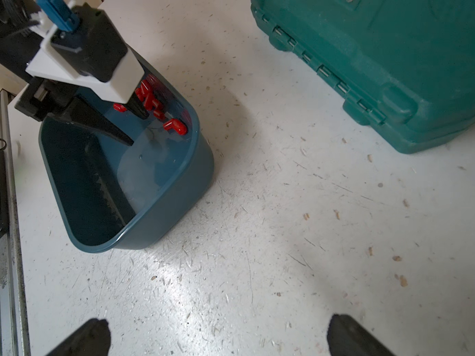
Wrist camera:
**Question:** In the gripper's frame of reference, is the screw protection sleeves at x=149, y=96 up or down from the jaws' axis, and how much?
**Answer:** 70 mm up

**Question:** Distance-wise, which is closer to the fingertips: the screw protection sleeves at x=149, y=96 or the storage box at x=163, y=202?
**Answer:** the storage box

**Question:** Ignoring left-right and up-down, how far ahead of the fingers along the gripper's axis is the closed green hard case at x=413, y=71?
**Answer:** 110 mm

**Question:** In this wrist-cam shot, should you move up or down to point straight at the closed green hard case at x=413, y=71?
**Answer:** up

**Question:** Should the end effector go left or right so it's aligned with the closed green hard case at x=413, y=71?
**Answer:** right

